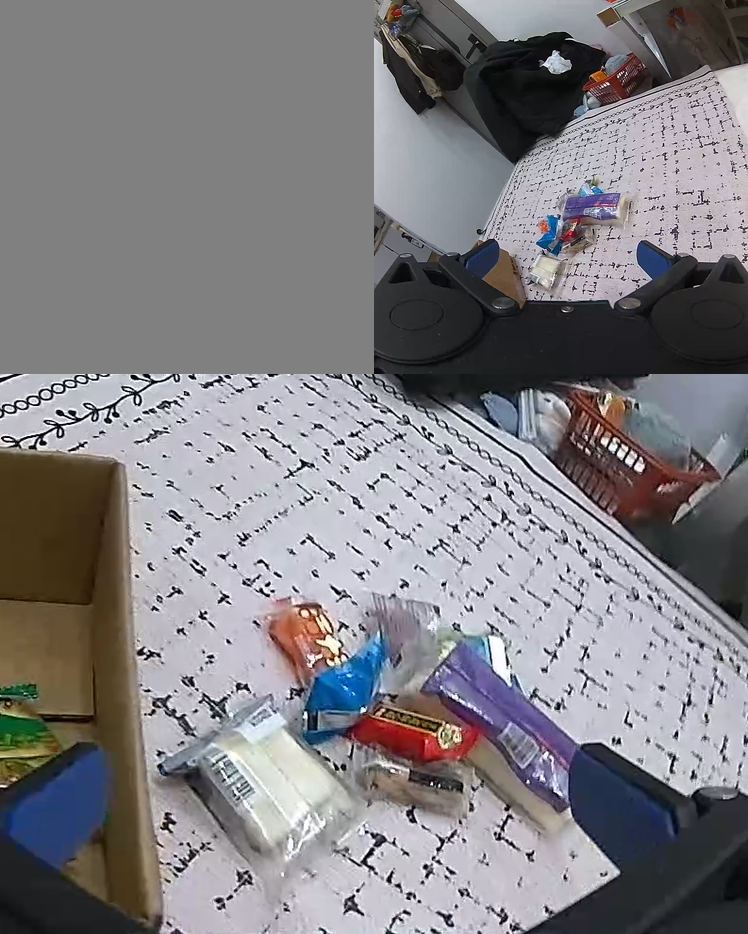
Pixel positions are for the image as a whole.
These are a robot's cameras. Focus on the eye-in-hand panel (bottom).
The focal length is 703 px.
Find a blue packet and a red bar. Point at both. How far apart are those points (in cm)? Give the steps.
Blue packet: at (342, 694), depth ≈ 31.5 cm
Red bar: at (411, 730), depth ≈ 32.5 cm
Difference in the image plane ≈ 3.8 cm
Depth difference = 32.5 − 31.5 = 1.0 cm
Straight-line distance = √(difference in the image plane² + depth difference²) = √(3.8² + 1.0²) = 3.9 cm
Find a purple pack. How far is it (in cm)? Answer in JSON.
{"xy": [493, 722], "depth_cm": 33.0}
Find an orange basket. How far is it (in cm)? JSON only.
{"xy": [621, 452], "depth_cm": 59.4}
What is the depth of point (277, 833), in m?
0.268
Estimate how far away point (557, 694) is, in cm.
41.2
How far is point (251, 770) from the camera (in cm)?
27.8
